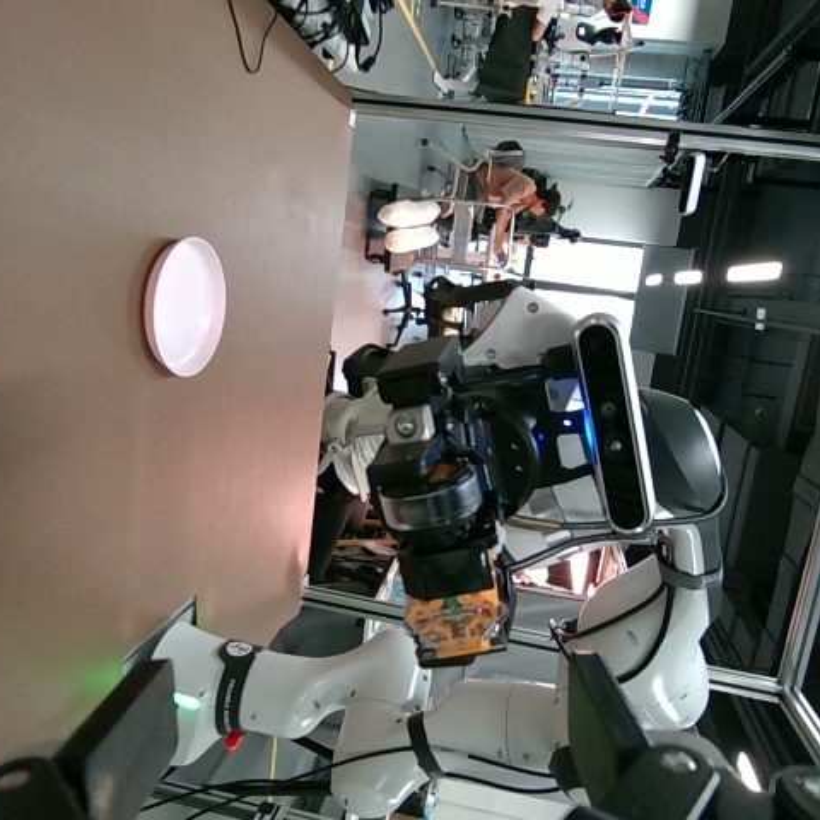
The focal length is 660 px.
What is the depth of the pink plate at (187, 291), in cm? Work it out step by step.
True span ≈ 18.5 cm
Edge pixels: (185, 240), (185, 376)
Span in pixels = 376 − 240 = 136 px
Depth = focal length × true span / span in pixels = 660 × 18.5 / 136 = 89.8 cm
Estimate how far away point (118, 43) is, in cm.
69.3
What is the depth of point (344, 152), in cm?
148.9
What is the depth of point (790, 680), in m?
1.46
